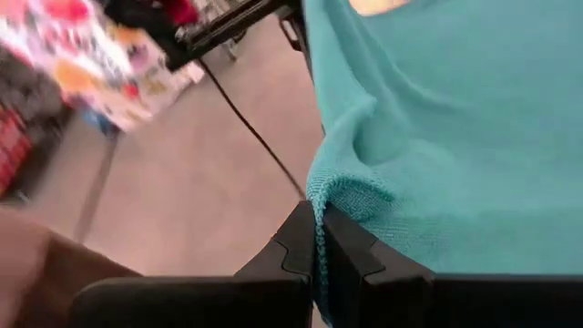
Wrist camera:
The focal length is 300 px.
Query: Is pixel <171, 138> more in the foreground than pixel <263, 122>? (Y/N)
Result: N
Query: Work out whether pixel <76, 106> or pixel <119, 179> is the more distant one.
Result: Pixel <76, 106>
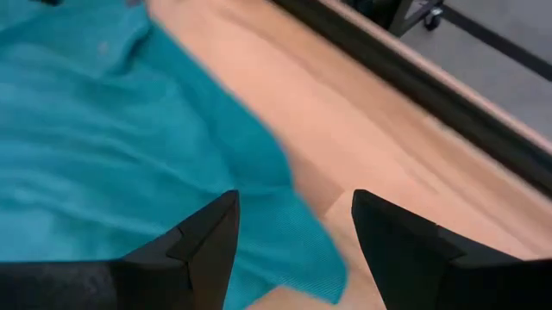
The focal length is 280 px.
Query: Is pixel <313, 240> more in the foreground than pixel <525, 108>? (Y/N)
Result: Y
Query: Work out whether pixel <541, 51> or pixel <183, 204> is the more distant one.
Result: Pixel <541, 51>
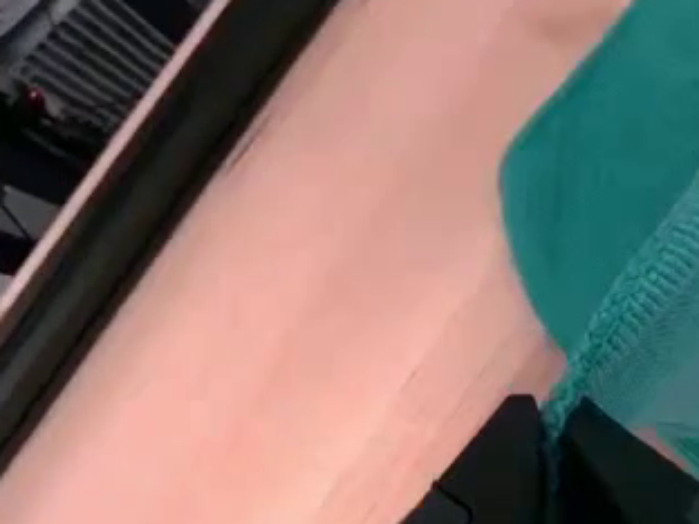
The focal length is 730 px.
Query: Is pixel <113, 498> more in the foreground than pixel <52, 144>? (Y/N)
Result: Y
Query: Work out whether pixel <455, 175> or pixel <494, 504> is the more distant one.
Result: Pixel <455, 175>
